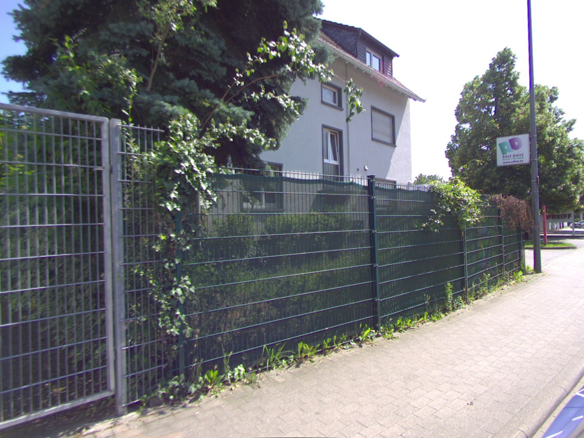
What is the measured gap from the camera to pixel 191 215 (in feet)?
10.1

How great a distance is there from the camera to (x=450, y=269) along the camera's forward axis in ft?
18.7

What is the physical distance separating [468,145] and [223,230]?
23430 mm

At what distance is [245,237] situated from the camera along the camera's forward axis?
3.38 metres

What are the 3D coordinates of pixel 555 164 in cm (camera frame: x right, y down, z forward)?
(1652, -331, 2245)

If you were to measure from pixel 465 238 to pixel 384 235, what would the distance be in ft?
7.48

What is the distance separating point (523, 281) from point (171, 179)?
8.32m

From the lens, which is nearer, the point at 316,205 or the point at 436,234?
the point at 316,205

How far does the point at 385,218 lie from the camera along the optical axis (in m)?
4.63

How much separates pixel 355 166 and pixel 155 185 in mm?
12323

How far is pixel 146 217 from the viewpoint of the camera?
9.61 feet

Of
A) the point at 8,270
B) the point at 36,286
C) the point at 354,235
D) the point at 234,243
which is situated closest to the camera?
the point at 234,243

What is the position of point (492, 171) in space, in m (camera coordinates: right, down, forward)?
(12.00, -2.77, 21.49)

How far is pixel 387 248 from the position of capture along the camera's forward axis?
4.62 metres

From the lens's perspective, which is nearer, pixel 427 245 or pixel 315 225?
pixel 315 225

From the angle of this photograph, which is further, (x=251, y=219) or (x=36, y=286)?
(x=36, y=286)

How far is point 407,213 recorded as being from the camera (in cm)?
494

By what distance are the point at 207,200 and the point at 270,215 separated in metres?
0.67

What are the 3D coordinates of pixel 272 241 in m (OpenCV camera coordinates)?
(-0.19, 0.21, 3.53)

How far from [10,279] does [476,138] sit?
2392 centimetres

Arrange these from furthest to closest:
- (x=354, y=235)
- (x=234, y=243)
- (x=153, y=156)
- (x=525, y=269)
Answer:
(x=525, y=269) → (x=354, y=235) → (x=234, y=243) → (x=153, y=156)

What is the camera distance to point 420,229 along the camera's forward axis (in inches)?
204

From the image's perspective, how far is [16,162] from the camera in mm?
2341
